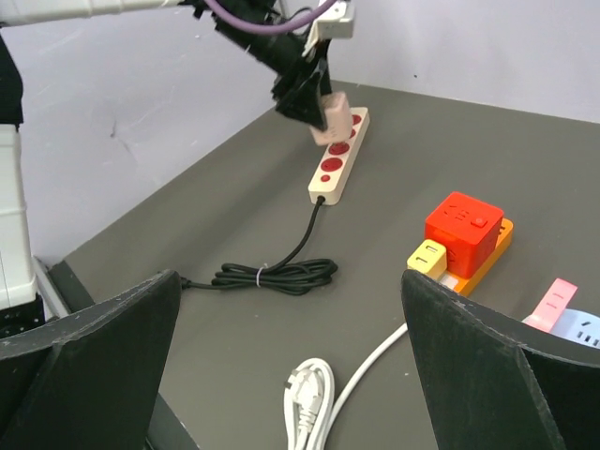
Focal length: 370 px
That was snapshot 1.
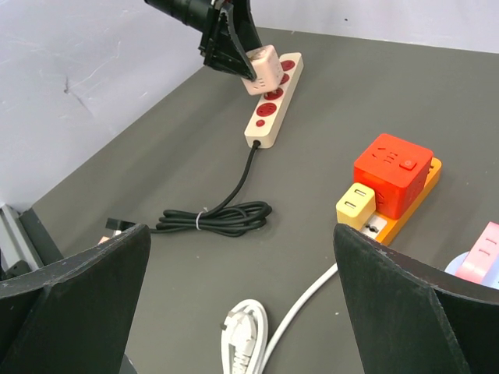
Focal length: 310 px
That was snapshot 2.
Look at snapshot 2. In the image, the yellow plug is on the right.
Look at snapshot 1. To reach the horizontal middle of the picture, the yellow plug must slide left.
